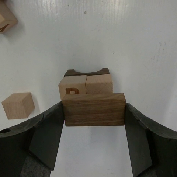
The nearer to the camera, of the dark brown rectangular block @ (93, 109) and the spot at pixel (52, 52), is the dark brown rectangular block @ (93, 109).
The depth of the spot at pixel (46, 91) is 23.2 cm.
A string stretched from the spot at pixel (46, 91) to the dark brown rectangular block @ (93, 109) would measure 11.9 cm.
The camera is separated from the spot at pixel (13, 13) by 19.2 cm.
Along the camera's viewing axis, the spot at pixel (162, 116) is 23.7 cm out.
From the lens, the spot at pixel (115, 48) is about 20.0 cm away.
